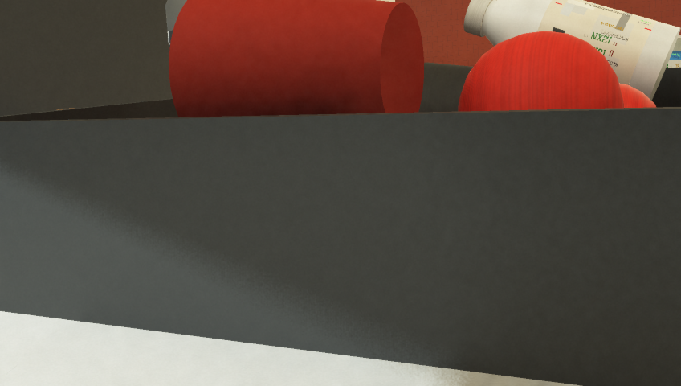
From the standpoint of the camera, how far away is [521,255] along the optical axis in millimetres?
201

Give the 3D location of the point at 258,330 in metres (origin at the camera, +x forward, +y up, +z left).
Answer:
(0.241, -0.045, 0.027)

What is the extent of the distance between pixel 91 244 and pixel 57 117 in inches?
4.19

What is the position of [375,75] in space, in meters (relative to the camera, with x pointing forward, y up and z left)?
(0.293, 0.047, -0.014)

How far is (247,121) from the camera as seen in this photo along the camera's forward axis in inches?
9.00

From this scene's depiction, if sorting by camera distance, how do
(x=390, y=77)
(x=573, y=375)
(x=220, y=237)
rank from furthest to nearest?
(x=390, y=77), (x=220, y=237), (x=573, y=375)

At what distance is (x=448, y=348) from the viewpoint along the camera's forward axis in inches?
8.44

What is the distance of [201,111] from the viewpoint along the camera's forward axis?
0.32 m

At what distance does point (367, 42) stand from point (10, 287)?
0.17 m

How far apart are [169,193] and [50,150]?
53mm

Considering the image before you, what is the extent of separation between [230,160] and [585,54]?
17.2 cm

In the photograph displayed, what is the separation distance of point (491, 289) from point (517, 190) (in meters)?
0.03

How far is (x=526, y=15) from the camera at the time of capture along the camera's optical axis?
1.641 ft

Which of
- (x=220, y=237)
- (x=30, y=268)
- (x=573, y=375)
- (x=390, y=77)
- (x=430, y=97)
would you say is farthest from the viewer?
(x=430, y=97)

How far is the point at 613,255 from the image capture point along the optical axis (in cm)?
19.1

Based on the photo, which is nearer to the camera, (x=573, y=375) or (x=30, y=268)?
(x=573, y=375)

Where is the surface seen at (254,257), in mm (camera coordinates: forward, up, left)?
(237, -21, 28)

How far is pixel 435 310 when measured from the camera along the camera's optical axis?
0.702 ft

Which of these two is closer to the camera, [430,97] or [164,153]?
[164,153]

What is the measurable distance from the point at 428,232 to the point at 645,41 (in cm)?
33.1

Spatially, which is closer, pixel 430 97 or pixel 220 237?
pixel 220 237

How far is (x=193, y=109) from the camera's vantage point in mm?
324

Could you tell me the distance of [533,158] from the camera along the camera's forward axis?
0.20m
